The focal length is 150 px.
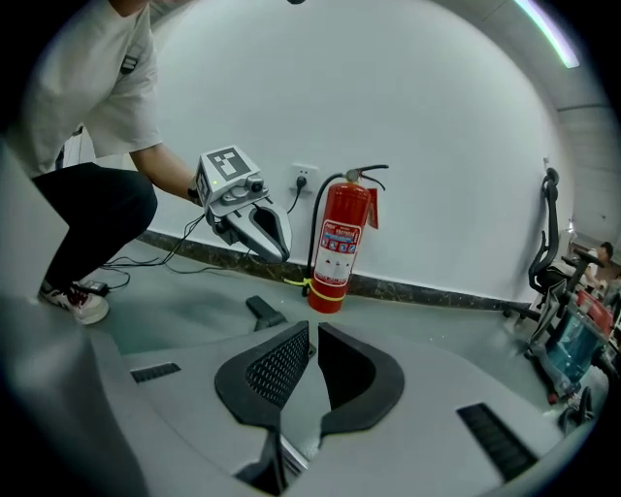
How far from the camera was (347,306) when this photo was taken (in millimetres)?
550

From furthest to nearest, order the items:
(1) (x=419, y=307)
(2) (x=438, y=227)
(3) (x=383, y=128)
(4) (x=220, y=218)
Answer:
(1) (x=419, y=307), (2) (x=438, y=227), (3) (x=383, y=128), (4) (x=220, y=218)

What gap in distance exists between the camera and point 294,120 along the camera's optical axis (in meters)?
0.429

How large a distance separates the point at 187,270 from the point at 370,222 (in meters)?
0.752

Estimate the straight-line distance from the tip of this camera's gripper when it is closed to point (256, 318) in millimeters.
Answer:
373

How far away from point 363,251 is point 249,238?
465mm

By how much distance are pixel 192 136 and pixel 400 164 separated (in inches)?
34.75

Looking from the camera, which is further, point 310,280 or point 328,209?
point 310,280

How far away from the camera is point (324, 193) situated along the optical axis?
19.26 inches

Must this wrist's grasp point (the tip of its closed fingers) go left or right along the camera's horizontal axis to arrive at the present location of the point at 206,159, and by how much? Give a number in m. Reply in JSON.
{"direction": "left", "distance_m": 0.151}

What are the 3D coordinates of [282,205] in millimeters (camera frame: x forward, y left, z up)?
(528, 107, 166)

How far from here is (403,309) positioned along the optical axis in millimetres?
576

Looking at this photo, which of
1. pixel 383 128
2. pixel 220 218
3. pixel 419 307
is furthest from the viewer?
pixel 419 307

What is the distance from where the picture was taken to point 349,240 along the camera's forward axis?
0.408 m

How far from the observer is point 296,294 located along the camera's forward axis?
56.0 cm

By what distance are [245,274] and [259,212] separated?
446 millimetres

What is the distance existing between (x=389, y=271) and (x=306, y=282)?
14.10 inches

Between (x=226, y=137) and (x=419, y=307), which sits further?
(x=419, y=307)

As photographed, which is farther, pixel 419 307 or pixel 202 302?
pixel 419 307

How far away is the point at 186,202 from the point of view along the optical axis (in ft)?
1.761

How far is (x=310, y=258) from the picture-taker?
560 millimetres

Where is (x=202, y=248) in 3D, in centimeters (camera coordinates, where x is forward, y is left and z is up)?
(58.0, 49.9, 0.8)

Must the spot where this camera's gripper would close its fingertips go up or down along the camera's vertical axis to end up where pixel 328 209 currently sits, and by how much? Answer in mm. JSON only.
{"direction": "up", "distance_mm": 172}

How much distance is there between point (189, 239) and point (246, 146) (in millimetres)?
493

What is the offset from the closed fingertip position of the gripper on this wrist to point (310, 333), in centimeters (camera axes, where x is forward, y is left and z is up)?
(29.1, -0.6, -19.4)

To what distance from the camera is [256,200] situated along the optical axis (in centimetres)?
23.6

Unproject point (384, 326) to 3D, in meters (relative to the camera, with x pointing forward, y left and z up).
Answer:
(0.467, -0.268, -0.281)
